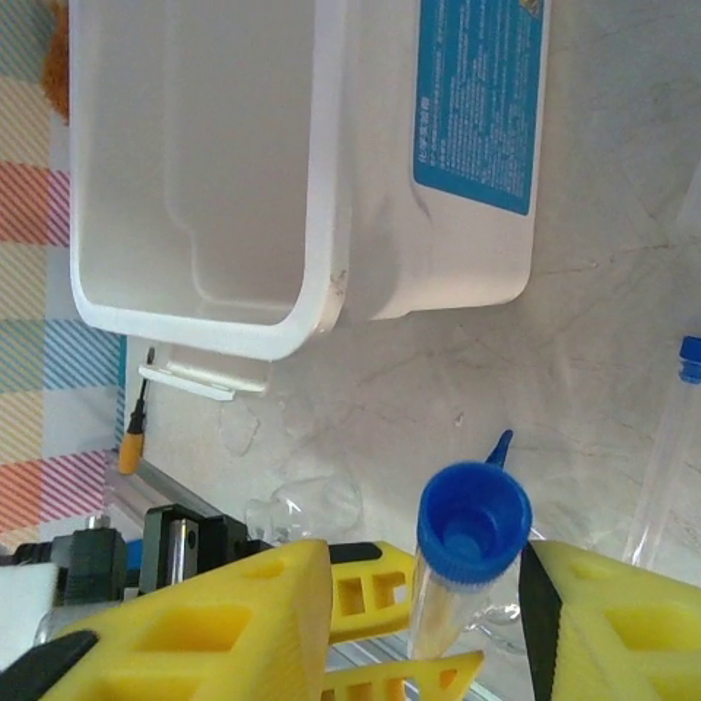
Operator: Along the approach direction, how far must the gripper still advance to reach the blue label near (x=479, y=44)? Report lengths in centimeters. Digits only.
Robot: 22.3
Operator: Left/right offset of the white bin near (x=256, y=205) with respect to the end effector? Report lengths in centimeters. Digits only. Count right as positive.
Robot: -11.6
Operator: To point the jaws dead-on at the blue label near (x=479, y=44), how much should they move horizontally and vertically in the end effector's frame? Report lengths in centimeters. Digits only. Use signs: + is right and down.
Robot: (2.6, -8.3)
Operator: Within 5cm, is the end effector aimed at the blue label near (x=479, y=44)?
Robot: Nope
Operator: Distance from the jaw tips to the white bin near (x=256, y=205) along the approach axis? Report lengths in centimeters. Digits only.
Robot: 34.0
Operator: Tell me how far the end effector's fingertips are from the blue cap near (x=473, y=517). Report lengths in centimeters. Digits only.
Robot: 1.5
